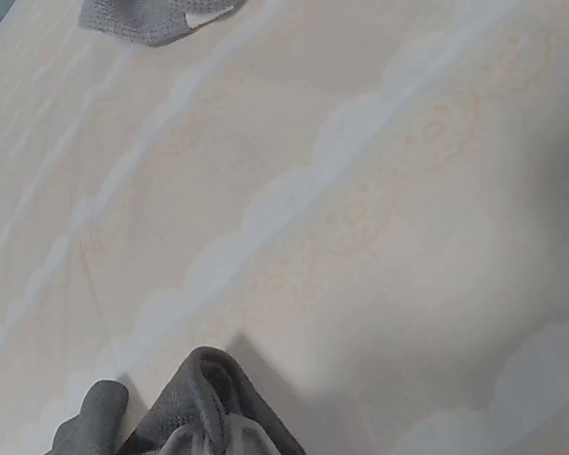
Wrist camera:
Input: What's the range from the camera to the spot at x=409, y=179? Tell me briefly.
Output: The distance from the camera to the spot at x=409, y=179 is 9.5 centimetres.
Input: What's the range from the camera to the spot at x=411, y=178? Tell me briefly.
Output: The distance from the camera to the spot at x=411, y=178 is 9.4 centimetres.
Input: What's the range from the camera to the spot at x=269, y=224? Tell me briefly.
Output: The distance from the camera to the spot at x=269, y=224 is 11.1 centimetres.
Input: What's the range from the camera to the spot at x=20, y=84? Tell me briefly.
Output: The distance from the camera to the spot at x=20, y=84 is 33.0 centimetres.
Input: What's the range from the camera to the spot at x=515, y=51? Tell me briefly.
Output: The distance from the camera to the spot at x=515, y=51 is 8.9 centimetres.
